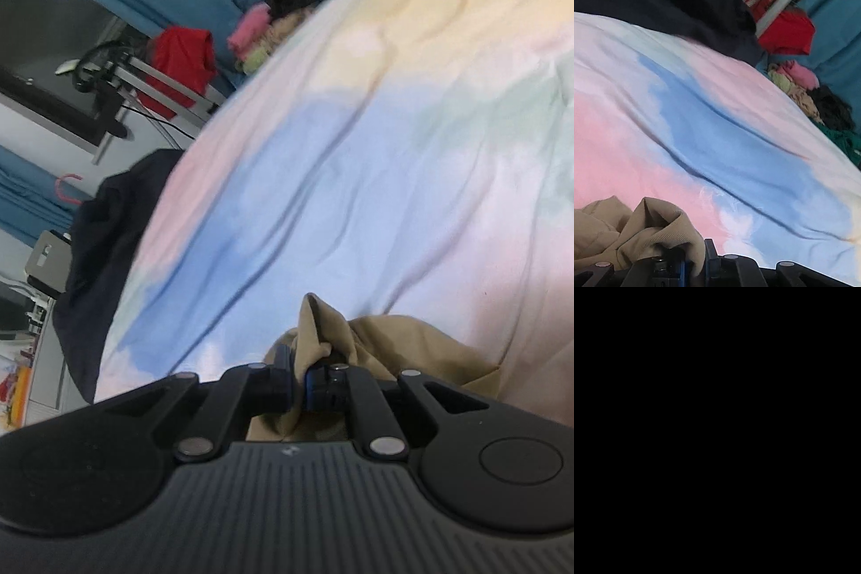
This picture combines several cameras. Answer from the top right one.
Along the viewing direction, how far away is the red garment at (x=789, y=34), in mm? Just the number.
1229
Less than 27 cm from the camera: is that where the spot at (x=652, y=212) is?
Yes.
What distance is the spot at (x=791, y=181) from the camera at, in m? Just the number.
0.362
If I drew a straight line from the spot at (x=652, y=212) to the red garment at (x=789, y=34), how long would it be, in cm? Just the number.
133.7
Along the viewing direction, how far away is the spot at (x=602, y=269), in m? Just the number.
0.078
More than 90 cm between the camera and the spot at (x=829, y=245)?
No.
